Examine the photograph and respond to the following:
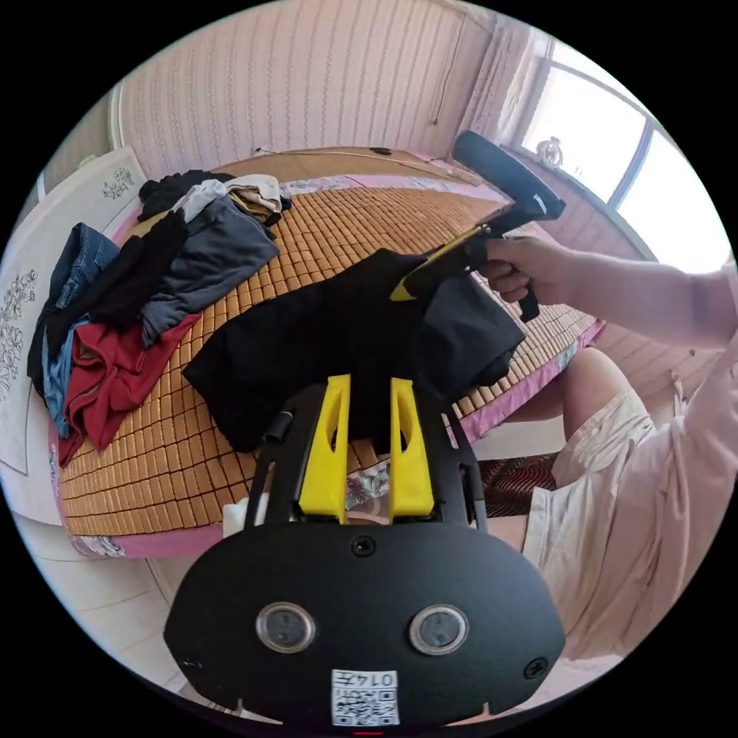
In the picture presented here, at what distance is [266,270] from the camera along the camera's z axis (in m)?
0.407

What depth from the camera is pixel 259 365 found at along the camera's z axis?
0.931 ft

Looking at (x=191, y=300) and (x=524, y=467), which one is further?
(x=524, y=467)

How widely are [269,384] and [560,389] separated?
0.769m

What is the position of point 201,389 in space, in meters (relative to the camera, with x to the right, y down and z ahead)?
(-0.248, 0.018, 0.256)

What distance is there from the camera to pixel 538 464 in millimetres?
413

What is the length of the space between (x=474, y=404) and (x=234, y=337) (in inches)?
15.82

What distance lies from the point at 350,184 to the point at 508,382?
93.9 centimetres

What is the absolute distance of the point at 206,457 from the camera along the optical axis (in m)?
0.245

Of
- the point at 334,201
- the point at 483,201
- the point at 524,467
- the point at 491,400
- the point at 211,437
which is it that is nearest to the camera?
the point at 211,437

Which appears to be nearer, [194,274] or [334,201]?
[194,274]

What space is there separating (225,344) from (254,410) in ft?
0.361

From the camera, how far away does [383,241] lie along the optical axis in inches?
20.11

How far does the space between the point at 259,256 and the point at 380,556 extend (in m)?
0.523

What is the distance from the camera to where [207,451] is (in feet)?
0.817

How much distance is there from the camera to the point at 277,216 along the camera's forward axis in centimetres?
48.8

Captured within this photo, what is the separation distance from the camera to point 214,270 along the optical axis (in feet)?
1.143

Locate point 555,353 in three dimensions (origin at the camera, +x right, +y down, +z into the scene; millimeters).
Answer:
(484, -62, 439)

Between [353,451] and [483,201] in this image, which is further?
[483,201]

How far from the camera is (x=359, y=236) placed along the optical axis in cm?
50.5

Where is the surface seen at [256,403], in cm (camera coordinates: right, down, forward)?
(-15.5, 3.5, 26.6)

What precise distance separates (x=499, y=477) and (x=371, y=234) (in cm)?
77.3

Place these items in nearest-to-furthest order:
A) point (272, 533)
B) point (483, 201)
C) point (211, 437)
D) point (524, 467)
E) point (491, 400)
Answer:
1. point (272, 533)
2. point (211, 437)
3. point (491, 400)
4. point (524, 467)
5. point (483, 201)
